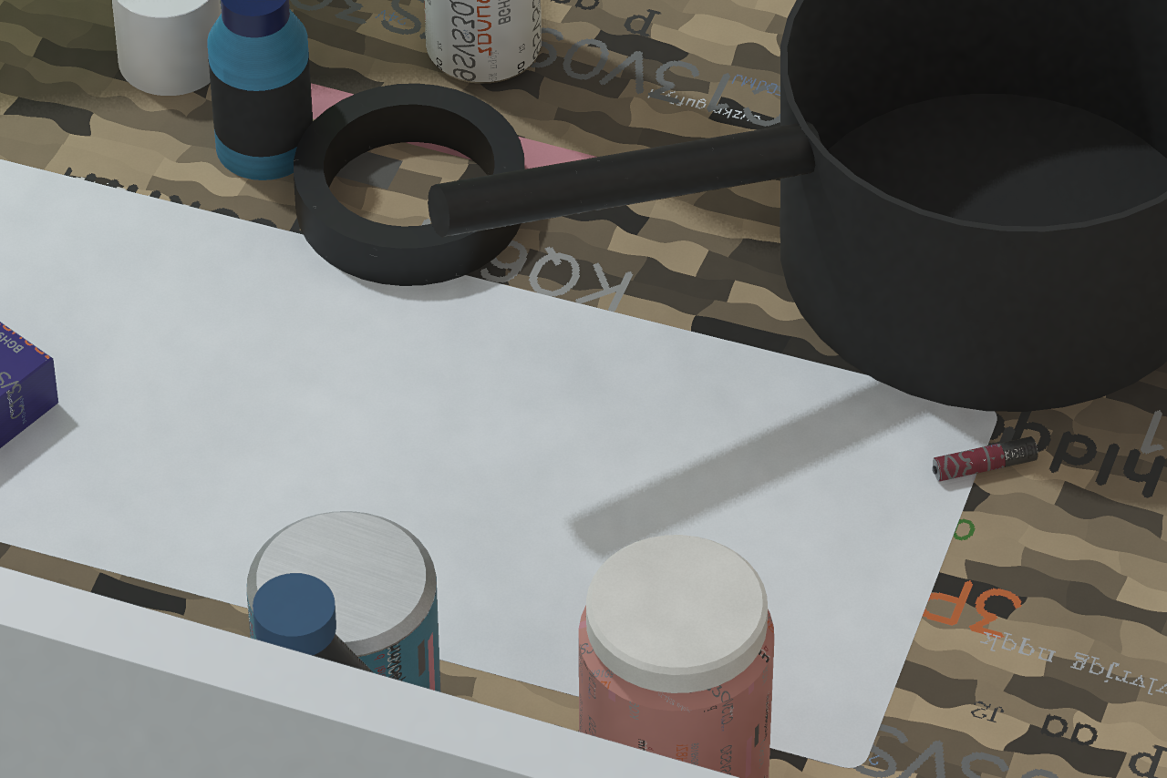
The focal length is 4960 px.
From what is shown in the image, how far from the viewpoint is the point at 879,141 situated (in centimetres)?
223.6

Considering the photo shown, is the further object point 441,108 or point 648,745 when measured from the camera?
point 441,108

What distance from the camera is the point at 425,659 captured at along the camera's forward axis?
1938 millimetres

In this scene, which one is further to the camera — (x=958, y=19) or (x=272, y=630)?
(x=958, y=19)

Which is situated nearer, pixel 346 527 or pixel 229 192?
pixel 346 527

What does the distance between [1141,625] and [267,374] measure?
0.39m

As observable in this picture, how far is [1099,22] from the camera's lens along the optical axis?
2209 millimetres

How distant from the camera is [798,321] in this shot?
216.8cm

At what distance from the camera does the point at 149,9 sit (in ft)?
7.31

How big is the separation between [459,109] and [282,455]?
20.0 centimetres

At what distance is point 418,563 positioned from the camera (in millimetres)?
1933

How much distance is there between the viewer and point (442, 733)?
1.43 metres

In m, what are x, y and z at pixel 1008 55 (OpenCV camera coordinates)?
(0.192, -0.151, 2.239)

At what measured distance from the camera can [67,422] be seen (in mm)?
2129

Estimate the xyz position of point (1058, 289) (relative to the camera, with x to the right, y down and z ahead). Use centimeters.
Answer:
(19.8, -4.2, 207.4)

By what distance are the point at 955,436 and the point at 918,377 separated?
30mm

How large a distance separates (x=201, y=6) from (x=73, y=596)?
0.80 metres

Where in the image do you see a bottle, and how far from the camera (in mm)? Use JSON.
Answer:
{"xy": [259, 87], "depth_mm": 2183}
